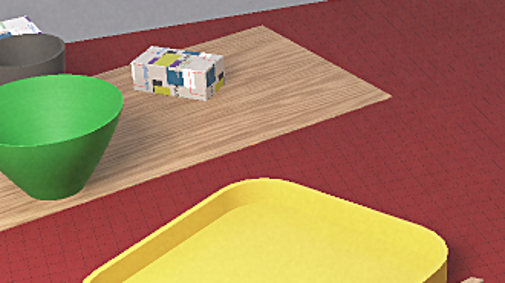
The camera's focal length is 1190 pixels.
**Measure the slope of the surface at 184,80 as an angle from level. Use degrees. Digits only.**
90

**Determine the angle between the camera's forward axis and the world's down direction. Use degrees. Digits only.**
63

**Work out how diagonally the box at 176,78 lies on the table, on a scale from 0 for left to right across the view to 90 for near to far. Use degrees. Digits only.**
25

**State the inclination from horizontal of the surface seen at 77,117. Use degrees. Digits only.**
60

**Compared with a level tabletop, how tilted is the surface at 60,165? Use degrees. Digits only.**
61

